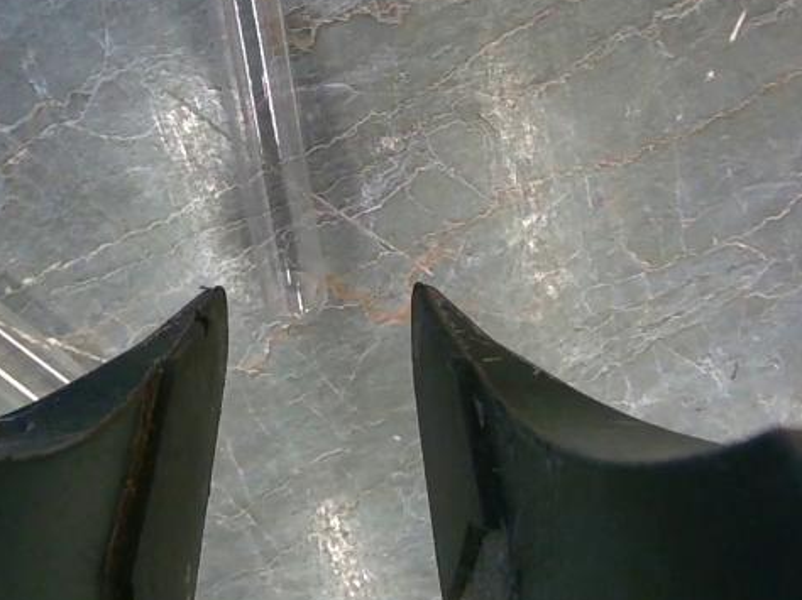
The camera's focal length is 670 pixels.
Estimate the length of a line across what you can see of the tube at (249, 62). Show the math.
Real size ≈ 1.8 cm
Edges: (220, 68), (288, 56)
Size in the image = √((288 − 220)² + (68 − 56)²) = 69 px
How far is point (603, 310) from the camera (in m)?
0.196
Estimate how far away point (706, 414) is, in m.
0.208
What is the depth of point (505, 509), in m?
0.073
